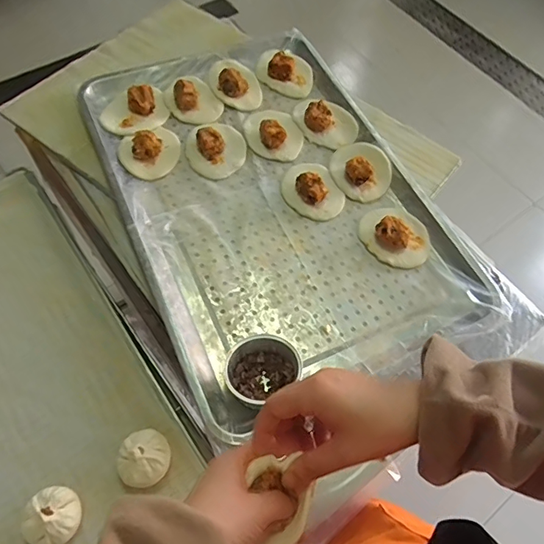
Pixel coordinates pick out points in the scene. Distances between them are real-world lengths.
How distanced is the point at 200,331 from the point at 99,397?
0.144m

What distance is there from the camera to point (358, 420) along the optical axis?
0.323 m

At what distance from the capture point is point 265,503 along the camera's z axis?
0.316 metres

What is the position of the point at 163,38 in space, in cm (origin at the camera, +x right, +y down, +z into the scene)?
(-17.7, -38.3, 75.4)

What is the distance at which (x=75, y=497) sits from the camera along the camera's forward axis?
473 mm

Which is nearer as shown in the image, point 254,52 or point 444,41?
point 254,52

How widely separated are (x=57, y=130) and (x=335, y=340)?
19.04 inches

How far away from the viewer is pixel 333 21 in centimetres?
201.8

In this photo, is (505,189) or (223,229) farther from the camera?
(505,189)

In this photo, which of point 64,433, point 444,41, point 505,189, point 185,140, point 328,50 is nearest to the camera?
point 64,433

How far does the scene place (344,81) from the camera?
1.961 m

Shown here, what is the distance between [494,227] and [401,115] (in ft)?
2.024

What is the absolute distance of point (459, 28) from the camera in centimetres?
179.9

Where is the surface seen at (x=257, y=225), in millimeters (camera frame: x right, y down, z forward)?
(-20, -63, 618)

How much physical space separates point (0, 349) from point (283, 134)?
46.0 centimetres

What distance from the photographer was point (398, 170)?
2.144 ft

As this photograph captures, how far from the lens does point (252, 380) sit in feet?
1.693

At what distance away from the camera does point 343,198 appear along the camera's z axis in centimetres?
63.9

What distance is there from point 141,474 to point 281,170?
16.82 inches

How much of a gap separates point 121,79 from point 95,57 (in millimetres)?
83

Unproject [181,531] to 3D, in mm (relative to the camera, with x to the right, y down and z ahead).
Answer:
(-51, 148, 262)

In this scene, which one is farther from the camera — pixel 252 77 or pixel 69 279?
pixel 252 77

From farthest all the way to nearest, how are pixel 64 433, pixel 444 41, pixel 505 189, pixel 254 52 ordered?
pixel 444 41 → pixel 505 189 → pixel 254 52 → pixel 64 433
